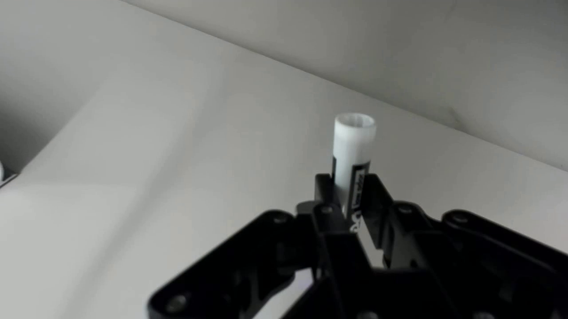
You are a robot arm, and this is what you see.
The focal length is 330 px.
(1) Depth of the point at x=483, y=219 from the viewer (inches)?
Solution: 4.7 in
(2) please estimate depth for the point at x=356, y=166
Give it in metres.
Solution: 0.150 m
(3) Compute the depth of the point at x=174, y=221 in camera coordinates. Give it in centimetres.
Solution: 23.9 cm
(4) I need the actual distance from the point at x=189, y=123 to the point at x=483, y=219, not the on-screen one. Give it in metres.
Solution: 0.252 m
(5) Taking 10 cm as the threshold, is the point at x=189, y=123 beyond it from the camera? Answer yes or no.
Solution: Yes
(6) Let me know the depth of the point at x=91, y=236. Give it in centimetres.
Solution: 22.4 cm
